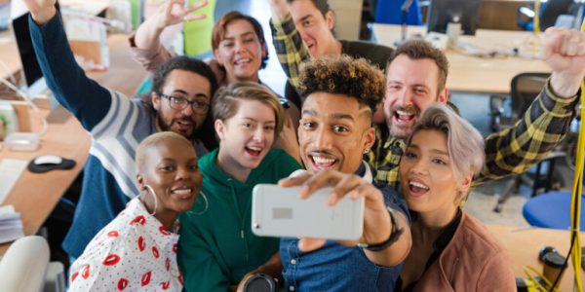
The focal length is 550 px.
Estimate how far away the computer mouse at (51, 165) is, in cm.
295.1
